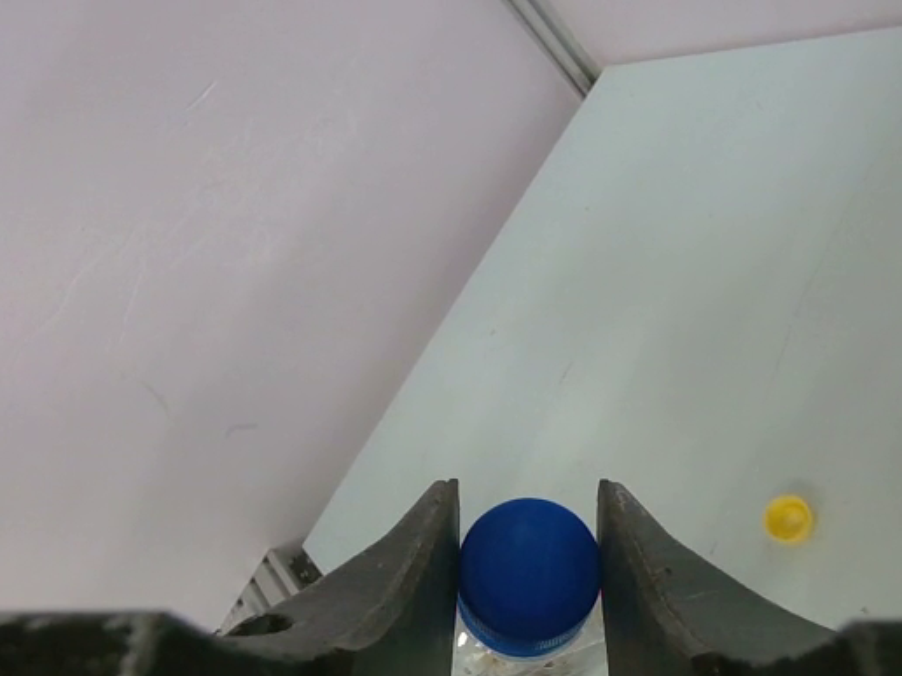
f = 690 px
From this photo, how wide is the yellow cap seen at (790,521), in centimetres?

around 3.0cm

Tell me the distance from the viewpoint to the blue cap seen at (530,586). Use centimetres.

around 13.1cm

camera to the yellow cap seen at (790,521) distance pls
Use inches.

around 17.1in

